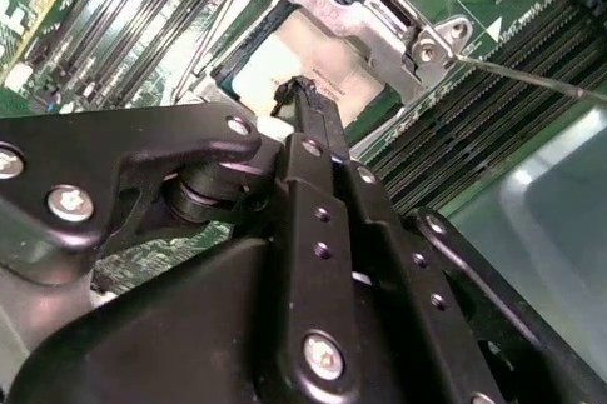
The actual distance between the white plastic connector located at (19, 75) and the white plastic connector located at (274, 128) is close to 8.8 centimetres.
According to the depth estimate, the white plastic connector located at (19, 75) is 16.1 centimetres from the camera.
